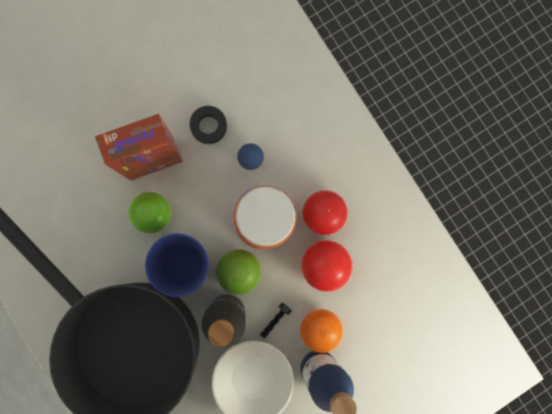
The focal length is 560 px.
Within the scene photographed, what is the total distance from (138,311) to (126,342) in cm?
5.0

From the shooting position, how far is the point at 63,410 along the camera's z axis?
4.807 feet

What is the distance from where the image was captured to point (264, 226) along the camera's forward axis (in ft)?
2.532

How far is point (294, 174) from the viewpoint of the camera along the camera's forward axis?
0.927 metres

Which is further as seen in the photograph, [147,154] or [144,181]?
[144,181]

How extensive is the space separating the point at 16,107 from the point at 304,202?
49.2 cm

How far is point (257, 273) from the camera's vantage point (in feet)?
2.820

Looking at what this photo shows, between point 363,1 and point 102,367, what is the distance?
154.3 centimetres

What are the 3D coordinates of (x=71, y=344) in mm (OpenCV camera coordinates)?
(-310, 208, 850)

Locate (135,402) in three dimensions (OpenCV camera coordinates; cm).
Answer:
(-22.1, 30.5, 88.0)

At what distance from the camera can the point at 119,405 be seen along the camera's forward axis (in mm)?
867

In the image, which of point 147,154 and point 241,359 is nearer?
point 147,154

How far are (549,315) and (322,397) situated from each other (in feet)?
4.741

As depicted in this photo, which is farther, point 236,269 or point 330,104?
point 330,104

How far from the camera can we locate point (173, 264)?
35.43 inches

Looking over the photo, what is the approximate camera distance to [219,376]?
87.2 centimetres

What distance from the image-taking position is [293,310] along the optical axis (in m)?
0.909
